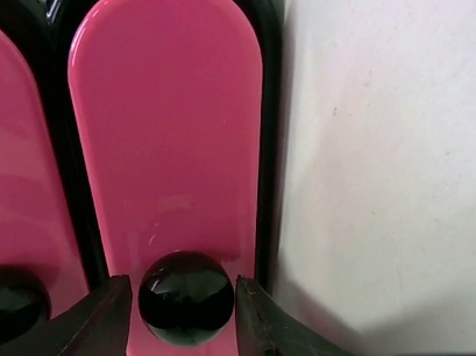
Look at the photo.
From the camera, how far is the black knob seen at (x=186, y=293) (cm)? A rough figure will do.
14
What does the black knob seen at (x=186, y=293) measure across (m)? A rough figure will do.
0.03
